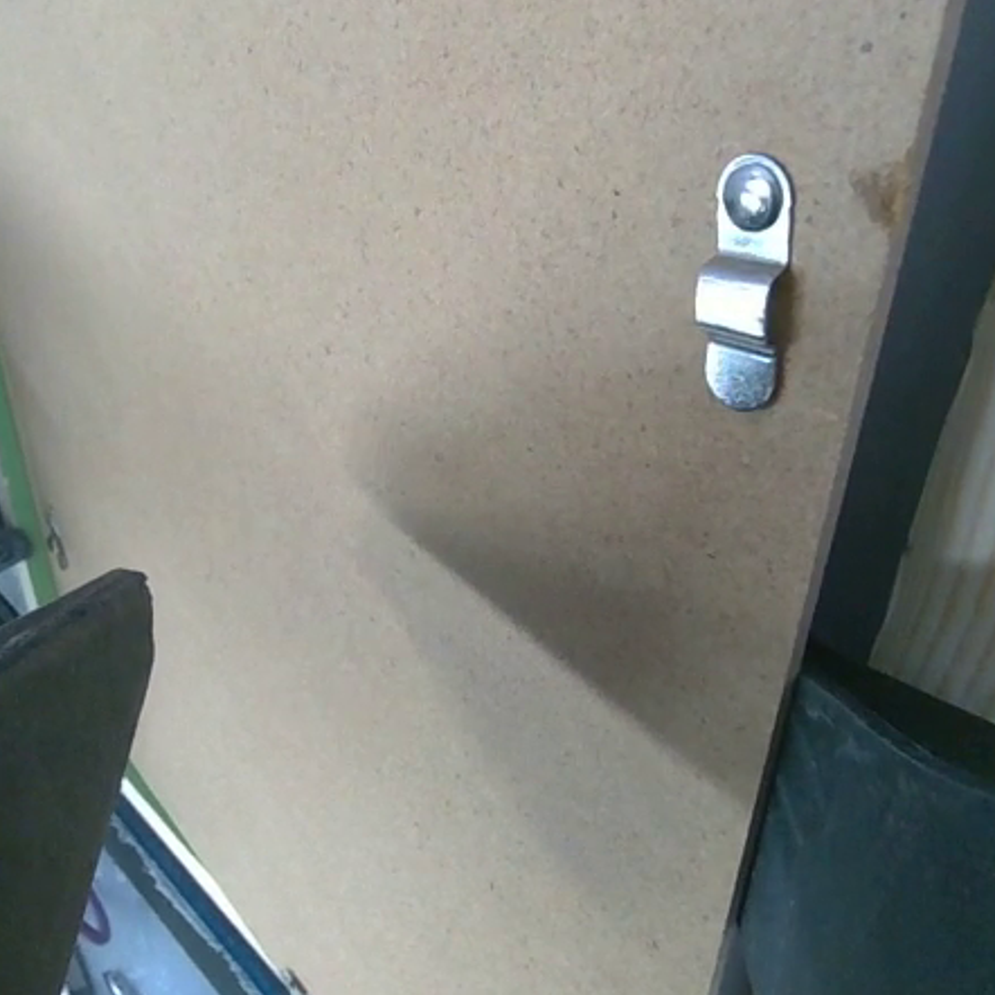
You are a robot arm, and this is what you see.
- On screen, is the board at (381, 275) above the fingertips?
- yes
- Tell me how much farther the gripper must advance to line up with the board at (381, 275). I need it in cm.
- 4 cm
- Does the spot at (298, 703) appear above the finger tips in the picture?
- no
